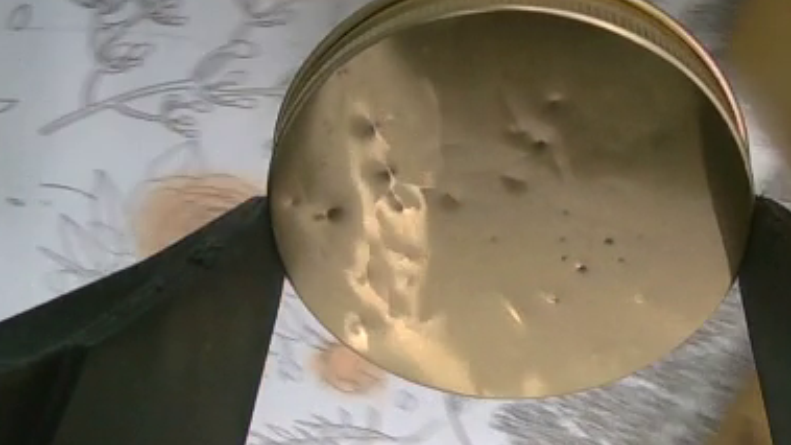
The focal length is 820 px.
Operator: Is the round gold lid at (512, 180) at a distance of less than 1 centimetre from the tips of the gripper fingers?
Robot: No
